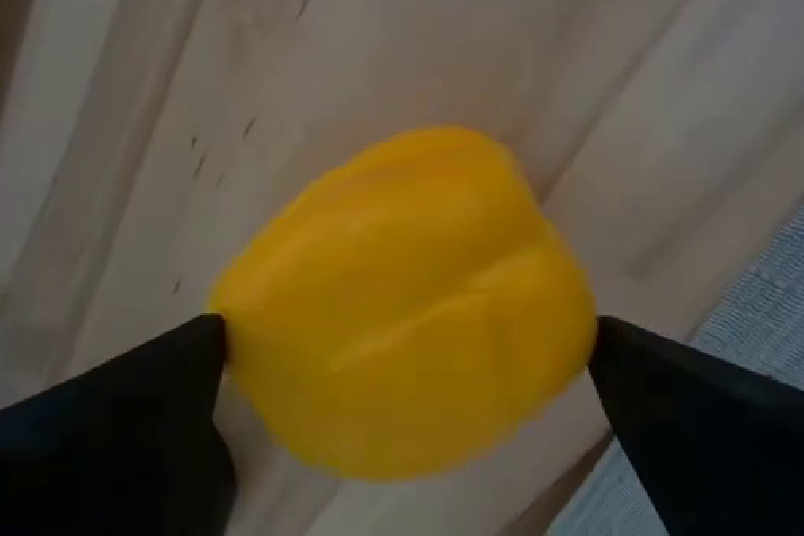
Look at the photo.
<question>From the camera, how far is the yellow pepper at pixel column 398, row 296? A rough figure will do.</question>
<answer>around 4 inches</answer>
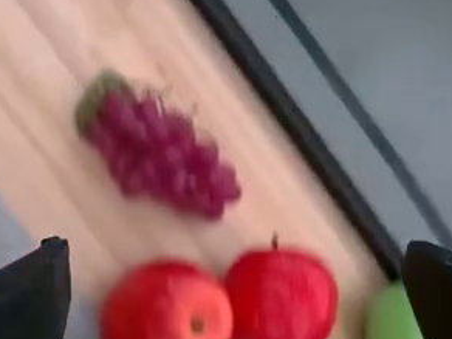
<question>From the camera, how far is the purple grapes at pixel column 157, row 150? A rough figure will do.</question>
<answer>around 13 inches</answer>
